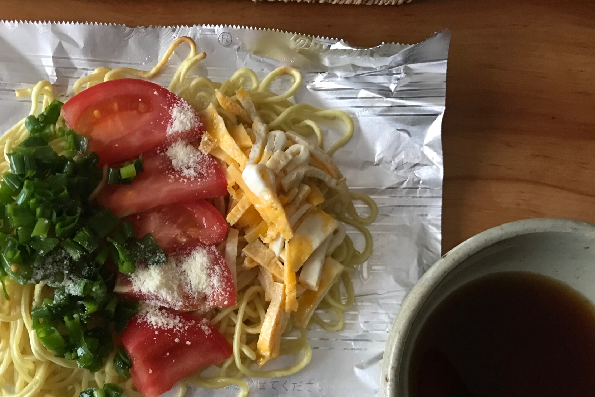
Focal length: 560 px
Taking its longest dimension, the red tomato slice at pixel (130, 118) measures about 6.1cm.
In this image, the depth of the noodle pile at pixel (13, 316) is roughly 24.5cm.
The picture puts the red tomato slice at pixel (130, 118) at a depth of 24.5cm.
